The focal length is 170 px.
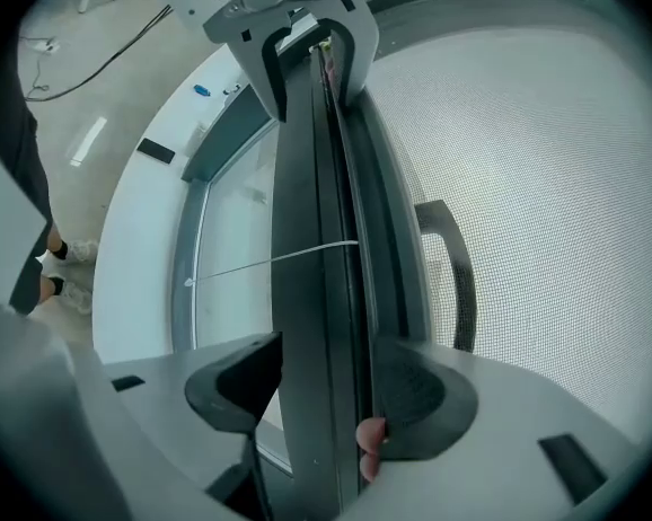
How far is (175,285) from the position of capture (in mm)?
462

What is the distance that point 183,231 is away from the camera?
0.478 m

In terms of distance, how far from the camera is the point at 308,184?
129 millimetres

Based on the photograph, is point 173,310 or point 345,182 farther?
point 173,310

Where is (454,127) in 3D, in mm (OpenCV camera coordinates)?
(146, -147, 133)

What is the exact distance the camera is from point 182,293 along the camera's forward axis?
1.574ft

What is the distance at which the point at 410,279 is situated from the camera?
0.096 metres

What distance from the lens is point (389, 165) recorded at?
0.106 meters

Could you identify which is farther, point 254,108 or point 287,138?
point 254,108

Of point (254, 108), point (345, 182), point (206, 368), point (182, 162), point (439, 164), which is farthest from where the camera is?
point (182, 162)

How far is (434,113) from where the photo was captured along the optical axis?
0.142 m

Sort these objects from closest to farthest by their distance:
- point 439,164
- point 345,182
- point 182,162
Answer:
point 345,182, point 439,164, point 182,162

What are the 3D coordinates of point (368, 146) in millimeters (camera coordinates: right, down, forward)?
(33, -88, 113)

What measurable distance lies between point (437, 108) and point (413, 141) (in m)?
0.072

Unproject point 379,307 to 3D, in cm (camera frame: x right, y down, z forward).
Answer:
(3.3, 2.9, 10.0)

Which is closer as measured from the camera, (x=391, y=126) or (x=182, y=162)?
(x=391, y=126)

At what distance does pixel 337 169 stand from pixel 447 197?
10.8 centimetres

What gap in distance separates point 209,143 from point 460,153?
58.4 centimetres

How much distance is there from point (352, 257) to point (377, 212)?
3.4 cm

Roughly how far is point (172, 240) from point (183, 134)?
38.5 centimetres

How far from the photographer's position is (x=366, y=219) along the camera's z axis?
108 millimetres

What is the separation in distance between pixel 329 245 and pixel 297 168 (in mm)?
81

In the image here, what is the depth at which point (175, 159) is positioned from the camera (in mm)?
412
